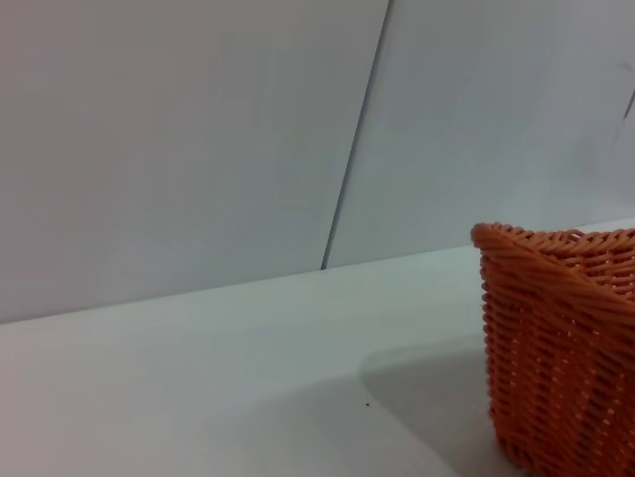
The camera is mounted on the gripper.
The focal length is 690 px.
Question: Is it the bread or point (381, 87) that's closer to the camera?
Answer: Not found

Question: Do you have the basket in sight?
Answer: Yes

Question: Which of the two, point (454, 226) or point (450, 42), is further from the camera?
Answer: Point (454, 226)

